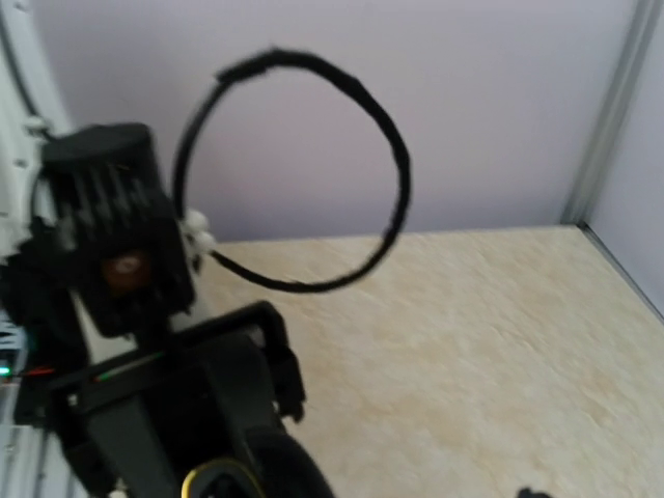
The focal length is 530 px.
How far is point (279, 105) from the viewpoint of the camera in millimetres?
654

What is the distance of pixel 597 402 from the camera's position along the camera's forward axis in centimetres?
53.4

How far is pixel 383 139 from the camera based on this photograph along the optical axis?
721 millimetres

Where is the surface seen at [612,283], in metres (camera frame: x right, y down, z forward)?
(0.411, 0.049, 0.705)

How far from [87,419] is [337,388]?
1.252 feet

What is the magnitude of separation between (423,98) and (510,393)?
397mm

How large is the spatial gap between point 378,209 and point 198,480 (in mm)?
674

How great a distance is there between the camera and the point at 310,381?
528 millimetres

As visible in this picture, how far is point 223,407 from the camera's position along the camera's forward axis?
170 mm

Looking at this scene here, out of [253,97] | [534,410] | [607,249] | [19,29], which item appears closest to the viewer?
[19,29]

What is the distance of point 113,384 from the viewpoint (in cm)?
17.7

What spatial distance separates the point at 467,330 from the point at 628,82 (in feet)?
1.514

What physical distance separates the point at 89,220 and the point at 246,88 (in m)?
0.537

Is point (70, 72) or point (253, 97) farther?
point (253, 97)

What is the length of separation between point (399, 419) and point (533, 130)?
506 mm

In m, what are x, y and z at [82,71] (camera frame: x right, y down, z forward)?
(-0.284, -0.207, 0.566)

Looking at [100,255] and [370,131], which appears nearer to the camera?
[100,255]

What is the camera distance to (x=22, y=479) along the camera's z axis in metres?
0.401

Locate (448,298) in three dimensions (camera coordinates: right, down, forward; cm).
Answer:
(15.1, 6.1, 64.8)

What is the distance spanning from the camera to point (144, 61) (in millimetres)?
579

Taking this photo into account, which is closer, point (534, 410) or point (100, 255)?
point (100, 255)

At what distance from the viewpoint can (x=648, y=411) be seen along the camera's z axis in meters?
0.527

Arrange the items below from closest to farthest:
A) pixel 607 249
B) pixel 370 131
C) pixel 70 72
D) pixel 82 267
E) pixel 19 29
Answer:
pixel 82 267 < pixel 19 29 < pixel 70 72 < pixel 370 131 < pixel 607 249
